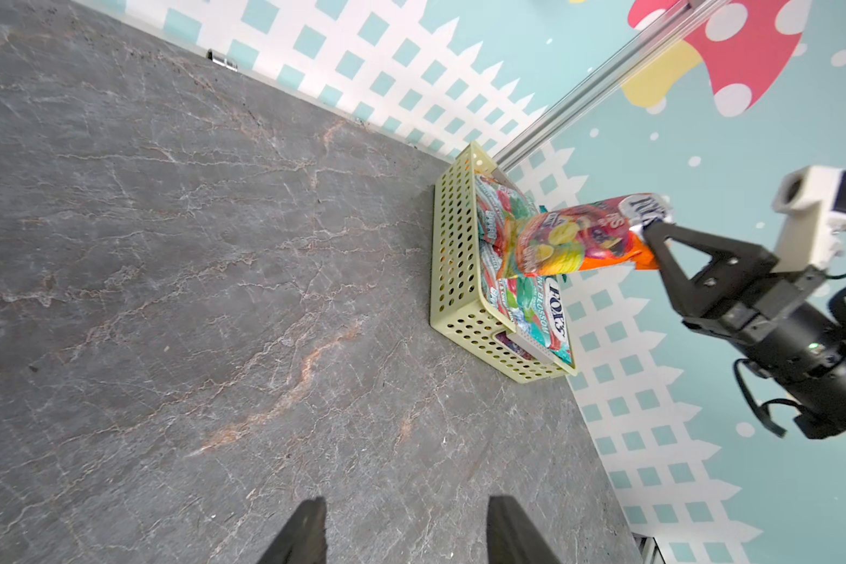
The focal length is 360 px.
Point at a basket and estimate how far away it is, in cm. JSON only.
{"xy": [467, 319], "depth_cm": 40.9}
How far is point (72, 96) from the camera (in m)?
0.252
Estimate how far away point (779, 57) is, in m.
0.515
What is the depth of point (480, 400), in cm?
45.2
